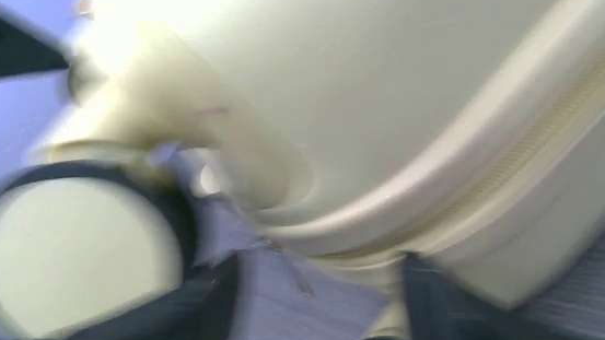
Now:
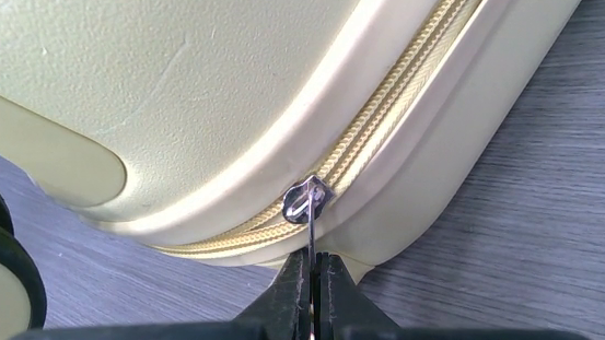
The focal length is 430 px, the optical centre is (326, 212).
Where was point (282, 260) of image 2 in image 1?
moved
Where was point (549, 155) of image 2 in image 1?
out of view
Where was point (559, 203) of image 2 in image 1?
out of view
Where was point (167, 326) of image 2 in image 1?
on the gripper
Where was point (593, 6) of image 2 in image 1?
out of view
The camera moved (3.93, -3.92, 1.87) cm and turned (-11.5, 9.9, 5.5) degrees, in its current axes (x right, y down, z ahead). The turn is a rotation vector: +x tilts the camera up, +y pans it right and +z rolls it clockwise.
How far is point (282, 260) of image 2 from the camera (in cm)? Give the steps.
Same point in image 1: it moved, so can't triangulate
Depth ≈ 14.6 cm
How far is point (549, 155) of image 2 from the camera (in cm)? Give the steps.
Same point in image 1: out of view, so can't triangulate
Depth ≈ 19.7 cm
